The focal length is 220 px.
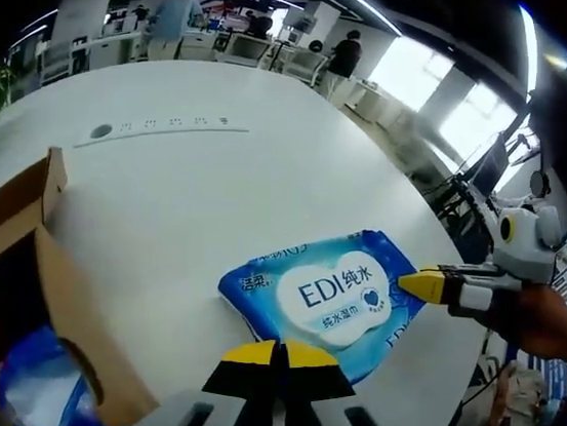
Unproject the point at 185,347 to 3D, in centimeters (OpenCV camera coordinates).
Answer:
(-7.3, 9.7, 12.5)

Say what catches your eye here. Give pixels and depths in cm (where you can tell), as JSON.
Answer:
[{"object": "white table", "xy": [198, 190], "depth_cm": 22.7}, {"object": "box", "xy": [40, 282]}, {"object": "pale strip", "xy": [163, 130], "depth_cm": 27.8}]

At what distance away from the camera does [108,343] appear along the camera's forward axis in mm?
98

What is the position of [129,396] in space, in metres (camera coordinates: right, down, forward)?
(-0.111, 0.124, 0.080)

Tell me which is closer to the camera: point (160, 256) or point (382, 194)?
point (160, 256)

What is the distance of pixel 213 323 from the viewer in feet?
0.48

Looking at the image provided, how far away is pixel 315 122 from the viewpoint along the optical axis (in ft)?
1.66

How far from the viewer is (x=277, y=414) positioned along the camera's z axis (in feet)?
0.36

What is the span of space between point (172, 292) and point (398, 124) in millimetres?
4239

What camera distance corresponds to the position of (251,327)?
0.13 m

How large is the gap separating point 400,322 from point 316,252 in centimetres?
9.8

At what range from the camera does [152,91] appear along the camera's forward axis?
0.36 m

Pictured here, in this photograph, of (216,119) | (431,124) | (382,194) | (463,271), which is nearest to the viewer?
(463,271)

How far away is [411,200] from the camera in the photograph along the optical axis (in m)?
0.45

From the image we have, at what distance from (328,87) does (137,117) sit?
9.764 ft

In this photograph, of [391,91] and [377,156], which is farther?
[391,91]

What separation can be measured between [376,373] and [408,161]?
209.1cm

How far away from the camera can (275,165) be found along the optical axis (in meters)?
0.31
